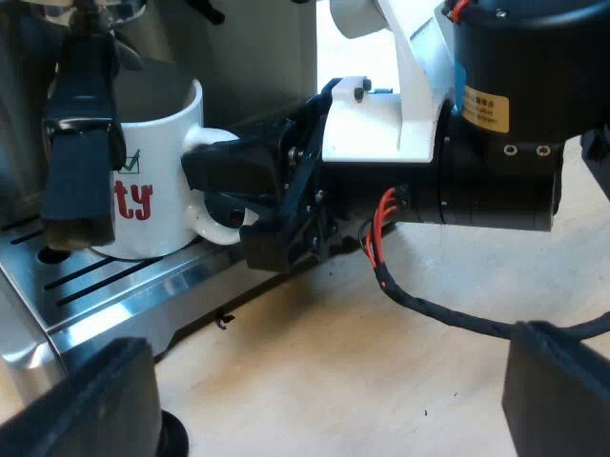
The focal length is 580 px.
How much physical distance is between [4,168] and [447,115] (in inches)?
10.30

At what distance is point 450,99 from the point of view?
25.6cm

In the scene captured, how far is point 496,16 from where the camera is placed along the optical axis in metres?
0.21

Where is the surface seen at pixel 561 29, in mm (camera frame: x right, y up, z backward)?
(84, 72, -197)

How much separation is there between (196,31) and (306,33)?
0.11 m

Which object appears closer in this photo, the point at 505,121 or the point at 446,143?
the point at 505,121

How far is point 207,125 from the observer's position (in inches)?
17.66

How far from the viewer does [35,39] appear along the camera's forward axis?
0.32m

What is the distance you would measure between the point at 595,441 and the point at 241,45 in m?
0.40

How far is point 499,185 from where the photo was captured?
0.818 feet

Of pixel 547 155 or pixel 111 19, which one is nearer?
pixel 547 155

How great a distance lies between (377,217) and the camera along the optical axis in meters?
0.26

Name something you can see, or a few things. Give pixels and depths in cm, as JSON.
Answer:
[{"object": "tabletop", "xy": [477, 281], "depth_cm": 45.0}]

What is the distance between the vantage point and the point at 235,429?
338 millimetres

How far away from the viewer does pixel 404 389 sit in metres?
0.37

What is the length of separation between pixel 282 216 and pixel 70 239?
8.5 centimetres

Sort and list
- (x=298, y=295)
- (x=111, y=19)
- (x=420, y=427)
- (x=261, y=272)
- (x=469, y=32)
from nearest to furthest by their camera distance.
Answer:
(x=469, y=32) < (x=111, y=19) < (x=420, y=427) < (x=261, y=272) < (x=298, y=295)

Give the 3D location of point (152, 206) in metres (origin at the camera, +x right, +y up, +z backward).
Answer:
(-0.090, 0.021, -0.324)
